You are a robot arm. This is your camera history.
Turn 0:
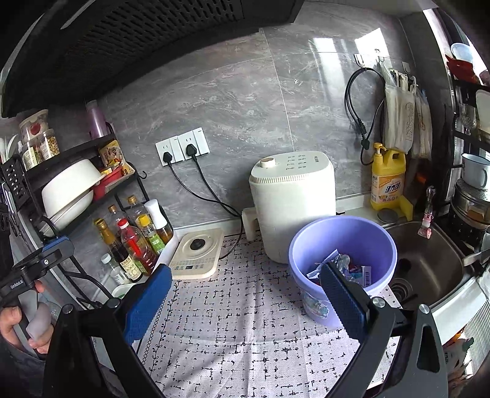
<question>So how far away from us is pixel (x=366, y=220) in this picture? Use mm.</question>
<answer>Around 314 mm.</answer>
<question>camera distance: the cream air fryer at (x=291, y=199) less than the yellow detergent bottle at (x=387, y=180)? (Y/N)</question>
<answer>Y.</answer>
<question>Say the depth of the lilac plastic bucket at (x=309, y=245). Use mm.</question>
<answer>Around 362 mm.</answer>
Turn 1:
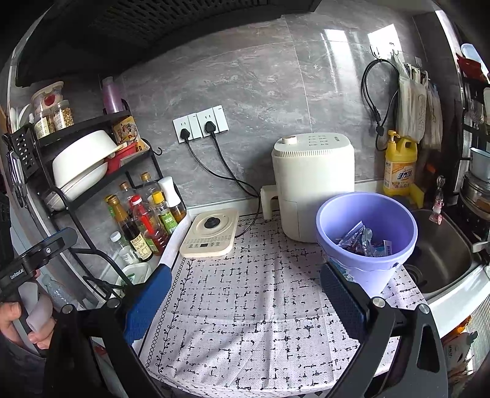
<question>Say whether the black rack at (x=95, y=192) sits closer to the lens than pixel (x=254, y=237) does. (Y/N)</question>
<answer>Y.</answer>
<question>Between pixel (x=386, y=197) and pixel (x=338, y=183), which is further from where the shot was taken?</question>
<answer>Pixel (x=338, y=183).</answer>
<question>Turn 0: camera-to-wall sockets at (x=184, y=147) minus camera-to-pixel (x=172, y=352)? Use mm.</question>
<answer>Around 237 mm.</answer>
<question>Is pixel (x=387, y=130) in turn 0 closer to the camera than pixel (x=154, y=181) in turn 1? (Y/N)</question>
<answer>Y.</answer>
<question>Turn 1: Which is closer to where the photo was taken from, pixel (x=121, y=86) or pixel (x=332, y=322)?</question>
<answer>Pixel (x=332, y=322).</answer>
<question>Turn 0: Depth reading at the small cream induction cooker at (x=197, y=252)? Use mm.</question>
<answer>Around 594 mm.</answer>
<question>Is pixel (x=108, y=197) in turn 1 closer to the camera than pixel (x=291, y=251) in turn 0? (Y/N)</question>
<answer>N.</answer>
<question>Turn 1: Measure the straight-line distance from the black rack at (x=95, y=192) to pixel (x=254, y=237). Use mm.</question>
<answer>Around 461 mm.</answer>
